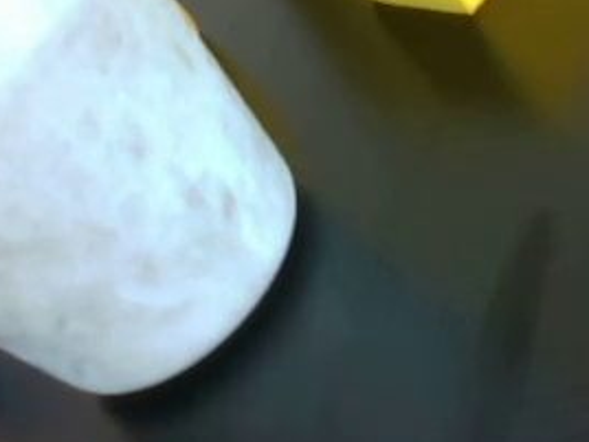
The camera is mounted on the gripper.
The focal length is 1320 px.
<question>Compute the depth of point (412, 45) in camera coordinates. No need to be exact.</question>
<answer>~0.26 m</answer>
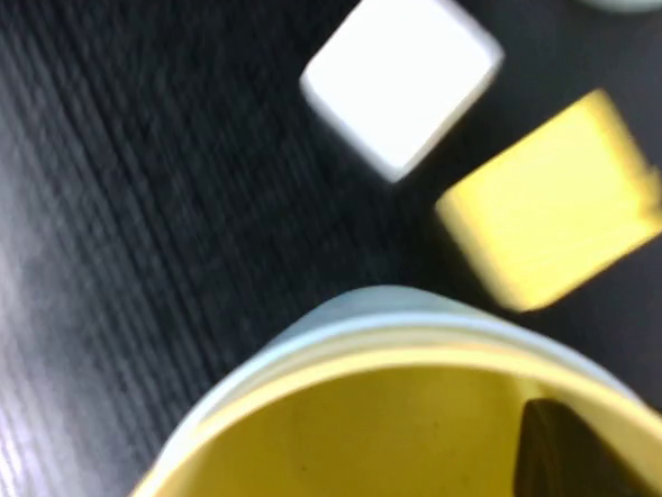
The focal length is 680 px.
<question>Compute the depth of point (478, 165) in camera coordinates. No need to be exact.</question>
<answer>~0.21 m</answer>
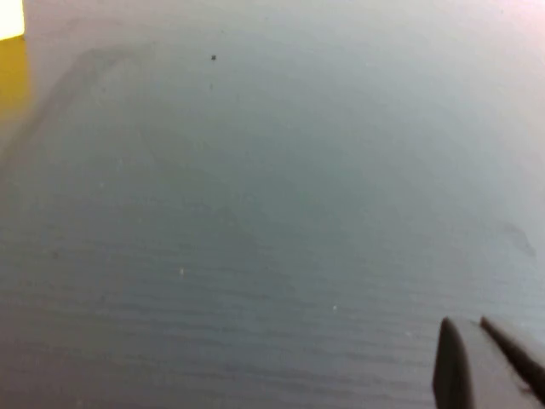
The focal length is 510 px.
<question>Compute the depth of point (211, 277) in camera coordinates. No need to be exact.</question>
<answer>~0.14 m</answer>
